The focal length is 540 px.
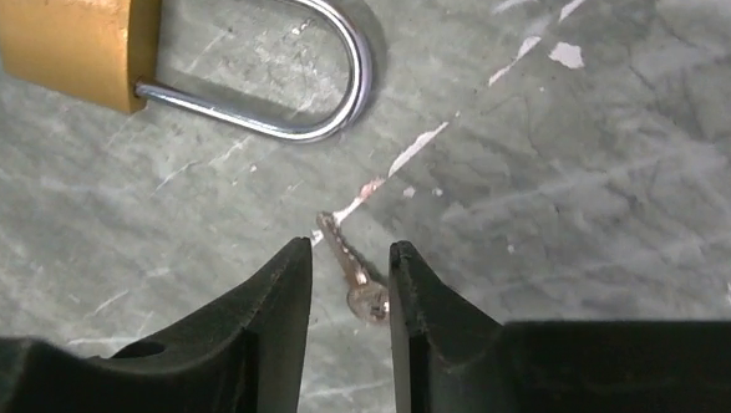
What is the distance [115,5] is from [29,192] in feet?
0.321

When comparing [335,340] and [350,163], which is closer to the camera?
[350,163]

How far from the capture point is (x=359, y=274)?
0.185 meters

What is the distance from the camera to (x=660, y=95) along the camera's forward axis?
14.0cm

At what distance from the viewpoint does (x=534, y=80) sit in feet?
0.480

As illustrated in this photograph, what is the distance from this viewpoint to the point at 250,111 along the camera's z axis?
0.559 ft

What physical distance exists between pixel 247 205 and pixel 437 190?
0.216 feet

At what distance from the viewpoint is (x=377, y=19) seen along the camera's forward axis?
15.0 centimetres

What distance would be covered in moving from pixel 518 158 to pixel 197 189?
108 millimetres

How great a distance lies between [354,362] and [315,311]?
2.5cm

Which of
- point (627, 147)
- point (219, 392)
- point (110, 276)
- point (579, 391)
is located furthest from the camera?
point (110, 276)

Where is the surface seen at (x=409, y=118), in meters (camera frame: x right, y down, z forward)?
(0.013, -0.026, 0.160)

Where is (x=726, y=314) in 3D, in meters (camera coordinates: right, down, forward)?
(0.108, 0.032, 0.160)

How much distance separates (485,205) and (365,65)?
5.6cm

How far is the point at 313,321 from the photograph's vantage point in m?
0.200

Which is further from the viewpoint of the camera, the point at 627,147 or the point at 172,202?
the point at 172,202

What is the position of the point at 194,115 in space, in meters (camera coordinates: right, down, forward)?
(-0.056, -0.030, 0.177)

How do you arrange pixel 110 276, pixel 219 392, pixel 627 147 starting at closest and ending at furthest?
pixel 219 392 < pixel 627 147 < pixel 110 276

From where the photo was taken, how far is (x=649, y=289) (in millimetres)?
163

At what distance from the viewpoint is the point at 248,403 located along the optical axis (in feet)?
0.257

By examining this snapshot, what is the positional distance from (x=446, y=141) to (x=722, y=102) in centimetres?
7.3

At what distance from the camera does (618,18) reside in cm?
13.5

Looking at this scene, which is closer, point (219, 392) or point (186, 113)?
point (219, 392)
